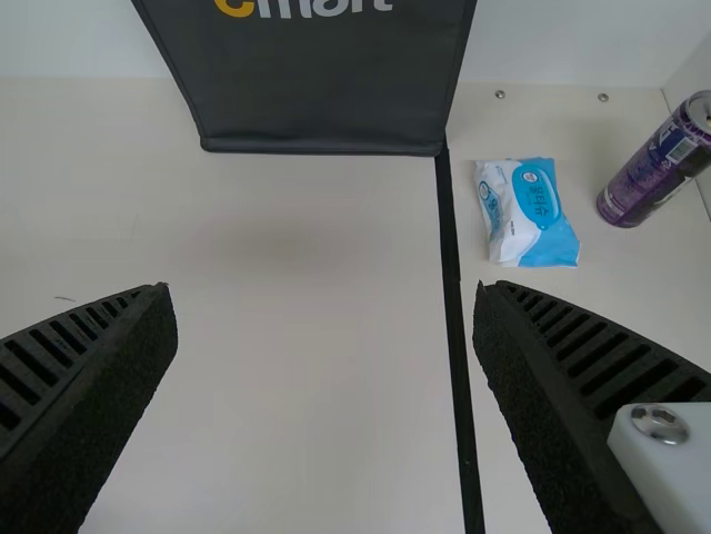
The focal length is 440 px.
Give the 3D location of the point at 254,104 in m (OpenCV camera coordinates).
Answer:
(-0.112, -0.179, 0.480)

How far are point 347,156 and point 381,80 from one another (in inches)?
4.43

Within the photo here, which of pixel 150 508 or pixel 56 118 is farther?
pixel 56 118

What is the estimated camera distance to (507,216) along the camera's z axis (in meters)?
0.448

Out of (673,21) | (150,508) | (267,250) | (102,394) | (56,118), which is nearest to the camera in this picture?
(102,394)

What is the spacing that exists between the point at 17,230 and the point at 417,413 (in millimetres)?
484

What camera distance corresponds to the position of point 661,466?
0.056 m

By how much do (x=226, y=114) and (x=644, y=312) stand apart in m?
0.507

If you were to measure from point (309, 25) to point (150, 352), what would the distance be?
0.379m

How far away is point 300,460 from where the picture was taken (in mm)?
395

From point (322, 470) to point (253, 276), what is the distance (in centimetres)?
20.6

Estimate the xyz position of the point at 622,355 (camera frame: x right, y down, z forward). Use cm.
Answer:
(4.9, 1.6, 7.9)

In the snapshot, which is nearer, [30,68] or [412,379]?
[412,379]

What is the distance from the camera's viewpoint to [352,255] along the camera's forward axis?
1.584 feet

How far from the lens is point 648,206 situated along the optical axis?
0.458 metres

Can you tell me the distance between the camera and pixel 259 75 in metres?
0.444

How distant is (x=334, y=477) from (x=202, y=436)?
128 mm

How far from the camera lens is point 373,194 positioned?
517mm

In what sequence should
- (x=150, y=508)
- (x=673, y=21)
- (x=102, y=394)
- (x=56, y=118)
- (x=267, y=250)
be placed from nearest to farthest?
(x=102, y=394), (x=150, y=508), (x=267, y=250), (x=673, y=21), (x=56, y=118)

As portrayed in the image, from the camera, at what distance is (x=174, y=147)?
0.542m

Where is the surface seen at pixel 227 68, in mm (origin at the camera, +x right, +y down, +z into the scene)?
(-130, -199, 437)

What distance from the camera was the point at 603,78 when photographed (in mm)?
589

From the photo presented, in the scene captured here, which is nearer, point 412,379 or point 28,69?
point 412,379
